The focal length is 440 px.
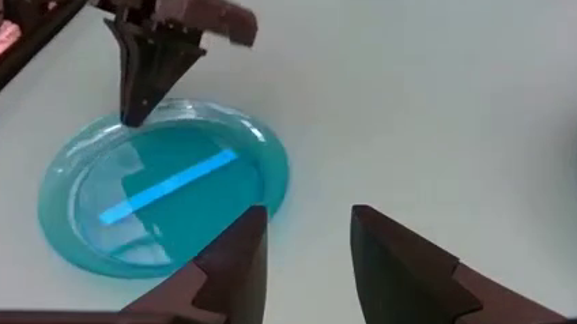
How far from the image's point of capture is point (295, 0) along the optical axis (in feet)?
1.718

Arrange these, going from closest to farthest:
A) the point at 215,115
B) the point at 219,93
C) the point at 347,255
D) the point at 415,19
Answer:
1. the point at 347,255
2. the point at 215,115
3. the point at 219,93
4. the point at 415,19

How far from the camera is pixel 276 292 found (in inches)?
9.48

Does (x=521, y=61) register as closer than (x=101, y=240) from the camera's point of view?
No

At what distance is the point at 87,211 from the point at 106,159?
4.3 cm

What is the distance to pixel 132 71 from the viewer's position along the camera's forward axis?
0.914ft

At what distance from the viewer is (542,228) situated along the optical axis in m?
0.270

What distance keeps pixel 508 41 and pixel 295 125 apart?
24.3cm

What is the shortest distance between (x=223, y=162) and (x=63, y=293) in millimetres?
127

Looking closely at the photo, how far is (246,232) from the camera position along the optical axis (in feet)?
0.290

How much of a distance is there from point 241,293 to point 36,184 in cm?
29.5

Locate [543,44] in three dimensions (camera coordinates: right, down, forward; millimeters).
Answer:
(245, -114, 431)

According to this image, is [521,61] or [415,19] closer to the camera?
[521,61]

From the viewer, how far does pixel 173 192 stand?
29.1 cm

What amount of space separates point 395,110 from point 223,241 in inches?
11.65

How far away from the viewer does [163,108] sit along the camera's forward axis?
0.327m

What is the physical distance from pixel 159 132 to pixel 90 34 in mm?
236

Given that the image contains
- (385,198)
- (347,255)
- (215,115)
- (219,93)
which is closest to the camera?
(347,255)

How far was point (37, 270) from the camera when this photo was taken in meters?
0.252

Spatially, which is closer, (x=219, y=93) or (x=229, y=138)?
(x=229, y=138)

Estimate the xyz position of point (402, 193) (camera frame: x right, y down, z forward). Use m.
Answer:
(0.073, 0.021, 0.292)

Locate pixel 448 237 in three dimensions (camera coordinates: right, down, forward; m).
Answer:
(0.093, 0.044, 0.265)

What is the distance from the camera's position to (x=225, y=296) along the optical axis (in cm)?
6.2
